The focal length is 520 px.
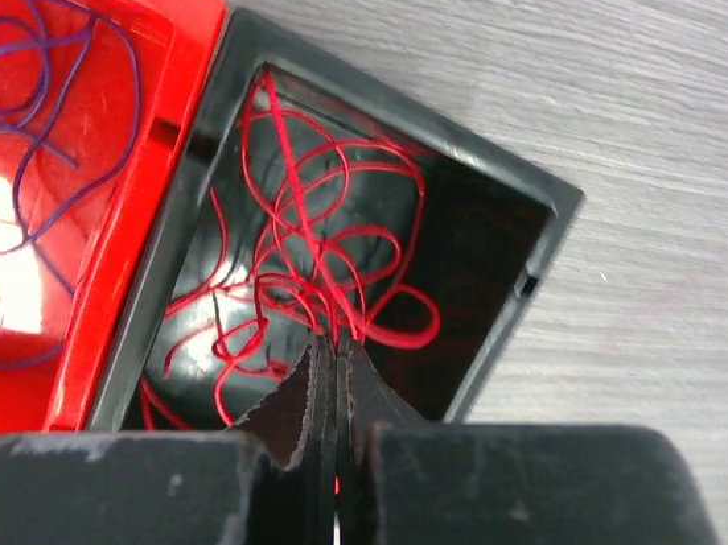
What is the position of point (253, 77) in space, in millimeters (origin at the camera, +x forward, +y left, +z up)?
(129, 28, 49)

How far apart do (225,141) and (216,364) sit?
0.417 feet

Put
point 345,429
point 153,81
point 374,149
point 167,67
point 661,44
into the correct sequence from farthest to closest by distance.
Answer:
1. point 661,44
2. point 374,149
3. point 153,81
4. point 167,67
5. point 345,429

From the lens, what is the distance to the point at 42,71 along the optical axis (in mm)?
173

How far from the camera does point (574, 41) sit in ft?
0.780

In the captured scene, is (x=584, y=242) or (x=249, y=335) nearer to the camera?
(x=249, y=335)

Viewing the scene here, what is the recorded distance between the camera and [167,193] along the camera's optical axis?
131 millimetres

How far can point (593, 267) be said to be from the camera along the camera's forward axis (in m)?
0.281

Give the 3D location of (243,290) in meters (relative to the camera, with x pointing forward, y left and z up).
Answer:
(0.222, 0.052, -0.008)

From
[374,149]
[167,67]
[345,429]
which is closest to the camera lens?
[345,429]

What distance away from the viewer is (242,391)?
237 millimetres

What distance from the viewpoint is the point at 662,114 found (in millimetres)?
264

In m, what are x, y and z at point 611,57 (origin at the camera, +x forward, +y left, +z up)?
(0.245, -0.115, 0.100)

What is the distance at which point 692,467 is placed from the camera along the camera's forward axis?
36.4 cm

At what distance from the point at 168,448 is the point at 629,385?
1.115 feet

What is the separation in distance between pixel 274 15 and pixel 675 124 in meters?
0.206

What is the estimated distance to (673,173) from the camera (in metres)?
0.278

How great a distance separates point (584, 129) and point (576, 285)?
3.20 inches

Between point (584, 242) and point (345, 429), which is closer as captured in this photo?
point (345, 429)

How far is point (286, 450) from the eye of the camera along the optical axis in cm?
7.1

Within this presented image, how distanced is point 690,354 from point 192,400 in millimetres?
297

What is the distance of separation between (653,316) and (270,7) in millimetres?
264
